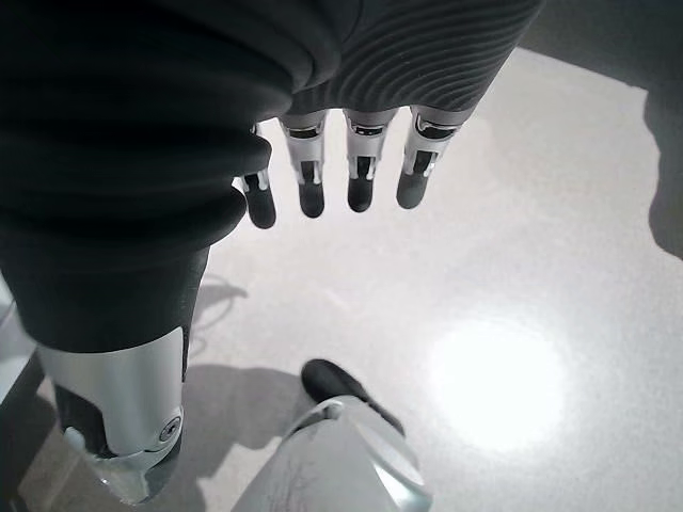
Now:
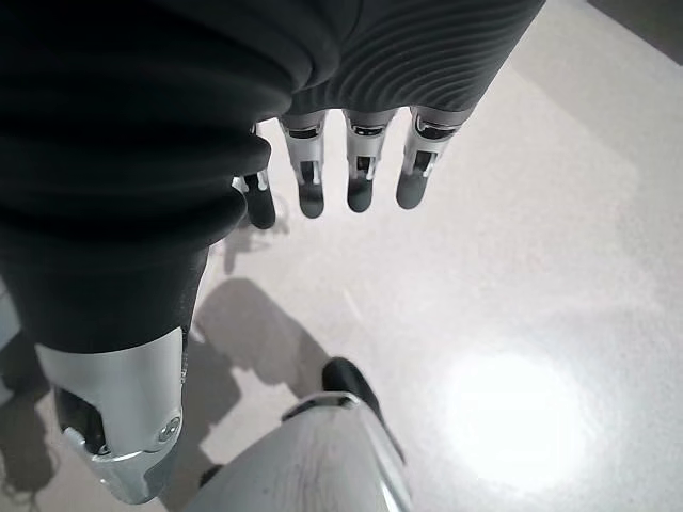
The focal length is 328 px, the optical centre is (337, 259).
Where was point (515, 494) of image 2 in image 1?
[507, 403]
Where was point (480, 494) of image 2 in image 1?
[480, 417]
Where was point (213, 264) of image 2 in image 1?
hidden
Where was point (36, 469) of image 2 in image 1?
out of view
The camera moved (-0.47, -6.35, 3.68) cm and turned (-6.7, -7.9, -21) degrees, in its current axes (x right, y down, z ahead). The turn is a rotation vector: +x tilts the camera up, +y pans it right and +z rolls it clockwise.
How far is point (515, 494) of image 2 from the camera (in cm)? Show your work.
In image 1: (507, 403)
Lens distortion: small
Without the rotation = (507, 403) rotated by (6.7, 7.9, 21) degrees = (497, 428)
Shift in y = 428 − 494 = -66 px
Pixels from centre = 428 − 259 = 169 px
Depth = (focal length × move down − pixels from centre × move ahead) / shift = (328 × (-6.35) − 169 × 3.68) / (-66) = (-2082.8 − 621.92) / (-66) = -2704.72 / (-66) = 41.0 cm
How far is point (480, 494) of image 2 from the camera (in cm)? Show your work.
In image 1: (480, 417)
Lens distortion: small
Without the rotation = (480, 417) rotated by (6.7, 7.9, 21) degrees = (465, 428)
Shift in y = 428 − 494 = -66 px
Pixels from centre = 428 − 259 = 169 px
Depth = (focal length × move down − pixels from centre × move ahead) / shift = (328 × (-6.35) − 169 × 3.68) / (-66) = (-2082.8 − 621.92) / (-66) = -2704.72 / (-66) = 41.0 cm
